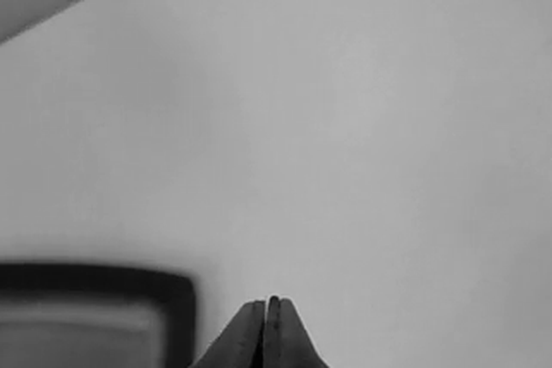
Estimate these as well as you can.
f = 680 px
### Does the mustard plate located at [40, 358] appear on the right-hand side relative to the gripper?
no

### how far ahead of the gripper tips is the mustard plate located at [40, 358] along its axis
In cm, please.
around 12.6 centimeters

